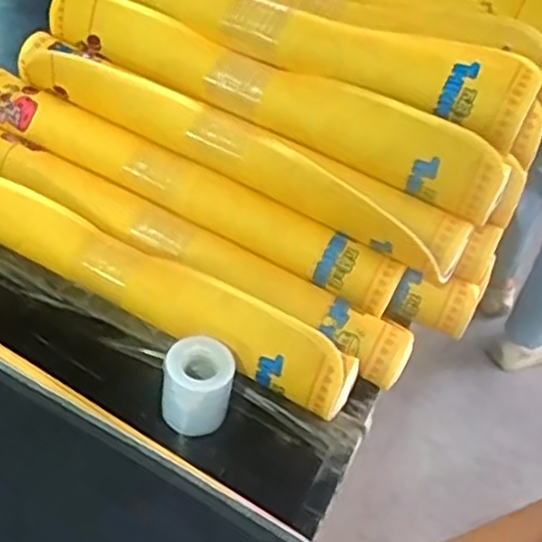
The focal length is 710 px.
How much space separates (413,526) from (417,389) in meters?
0.37

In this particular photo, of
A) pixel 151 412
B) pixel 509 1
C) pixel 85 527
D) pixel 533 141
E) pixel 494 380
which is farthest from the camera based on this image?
pixel 494 380

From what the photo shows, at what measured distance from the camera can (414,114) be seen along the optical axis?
645mm

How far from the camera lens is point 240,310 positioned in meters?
0.63

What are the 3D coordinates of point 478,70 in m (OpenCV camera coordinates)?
(0.189, -0.183, 0.648)

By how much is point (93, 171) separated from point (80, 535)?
1.202 feet

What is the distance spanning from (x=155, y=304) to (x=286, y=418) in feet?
0.52

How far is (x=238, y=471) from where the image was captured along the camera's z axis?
634mm

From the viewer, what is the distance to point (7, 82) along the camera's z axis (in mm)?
756

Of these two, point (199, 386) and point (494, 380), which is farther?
point (494, 380)

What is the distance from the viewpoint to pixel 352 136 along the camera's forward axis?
2.221 feet

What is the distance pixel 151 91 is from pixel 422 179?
11.09 inches

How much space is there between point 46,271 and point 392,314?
0.36m

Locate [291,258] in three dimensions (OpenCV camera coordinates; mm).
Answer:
(20, -13, 696)

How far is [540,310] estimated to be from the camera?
185.2 cm

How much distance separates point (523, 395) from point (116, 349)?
5.207 ft

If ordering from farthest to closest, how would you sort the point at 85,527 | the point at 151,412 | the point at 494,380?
1. the point at 494,380
2. the point at 151,412
3. the point at 85,527

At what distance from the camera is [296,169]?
0.67 meters

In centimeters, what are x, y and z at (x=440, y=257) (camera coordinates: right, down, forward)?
(15.0, -1.3, 64.4)

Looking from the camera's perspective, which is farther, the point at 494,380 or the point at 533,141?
the point at 494,380

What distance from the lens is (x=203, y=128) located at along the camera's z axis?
0.71m

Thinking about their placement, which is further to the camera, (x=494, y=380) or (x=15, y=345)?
(x=494, y=380)

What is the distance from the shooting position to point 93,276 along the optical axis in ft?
2.23
